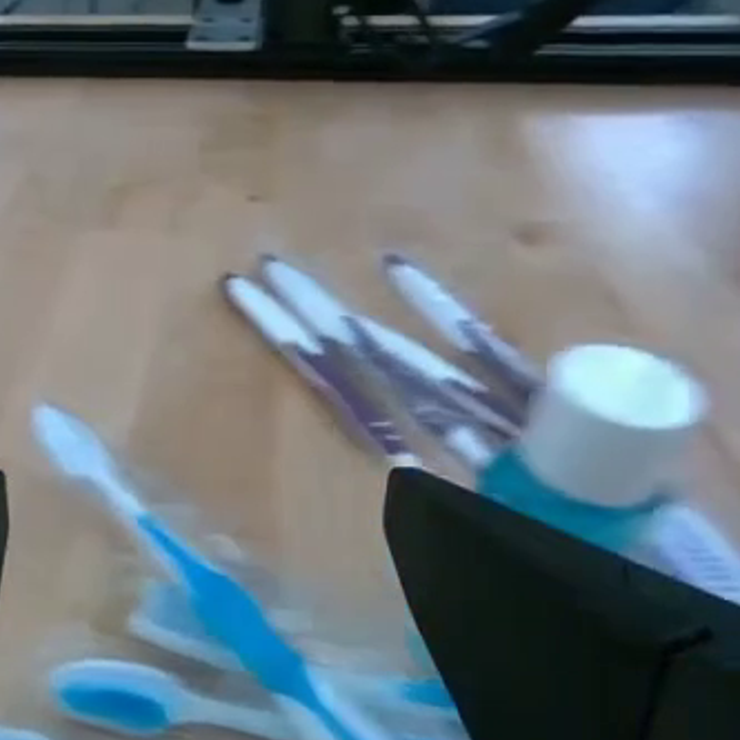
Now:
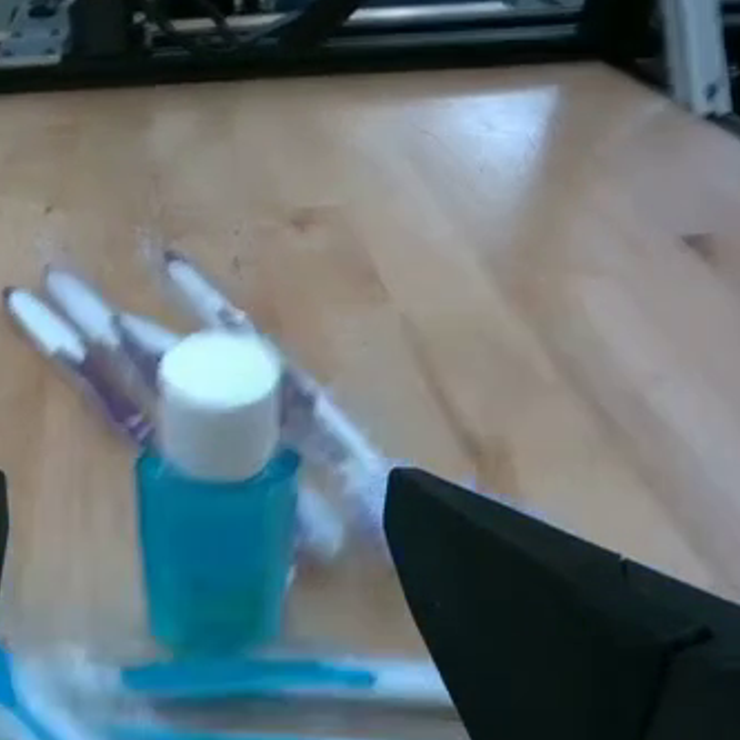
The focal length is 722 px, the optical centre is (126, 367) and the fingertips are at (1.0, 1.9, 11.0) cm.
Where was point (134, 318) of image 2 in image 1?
[365, 318]
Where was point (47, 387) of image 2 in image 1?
[278, 378]
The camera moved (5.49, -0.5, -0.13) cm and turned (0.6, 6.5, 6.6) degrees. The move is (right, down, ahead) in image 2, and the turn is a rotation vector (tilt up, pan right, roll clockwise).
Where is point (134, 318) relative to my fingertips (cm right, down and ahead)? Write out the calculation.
Same point in image 1: (365, 318)
Lens distortion: small
Corrected for the turn = (365, 318) rotated by (-0.6, -6.5, -6.6) degrees = (271, 305)
Disparity in x = 271 − 134 = 137 px
Pixels from centre = 271 − 126 = 145 px
Depth = (focal length × move right − pixels from centre × move ahead) ÷ disparity = (722 × 5.49 − 145 × (-0.13)) ÷ 137 = (3963.78 − (-18.85)) ÷ 137 = 3982.63 ÷ 137 = 29.1 cm
Right of the camera = (x − centre x) × depth ÷ focal length = (134 − 126) × 29.1 ÷ 722 = 0.3 cm
Down from the camera = (y − centre y) × depth ÷ focal length = (318 − 367) × 29.1 ÷ 722 = -2.0 cm
Offset = (right, down, depth) − fingertips = (0.3, -2.0, 29.1) − (1.0, 1.9, 11.0) = (-0.7, -3.9, 18.1) cm
If I closed now, would that point be between the fingertips? no
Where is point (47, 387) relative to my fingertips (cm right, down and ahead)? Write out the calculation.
Same point in image 1: (278, 378)
Lens distortion: small
Corrected for the turn = (278, 378) rotated by (-0.6, -6.5, -6.6) degrees = (195, 373)
Disparity in x = 195 − 47 = 148 px
Pixels from centre = 195 − 126 = 69 px
Depth = (focal length × move right − pixels from centre × move ahead) ÷ disparity = (722 × 5.49 − 69 × (-0.13)) ÷ 148 = (3963.78 − (-8.97)) ÷ 148 = 3972.75 ÷ 148 = 26.8 cm
Right of the camera = (x − centre x) × depth ÷ focal length = (47 − 126) × 26.8 ÷ 722 = -2.9 cm
Down from the camera = (y − centre y) × depth ÷ focal length = (387 − 367) × 26.8 ÷ 722 = 0.7 cm
Offset = (right, down, depth) − fingertips = (-2.9, 0.7, 26.8) − (1.0, 1.9, 11.0) = (-3.9, -1.2, 15.8) cm
If I closed now, would that point be between the fingertips? no
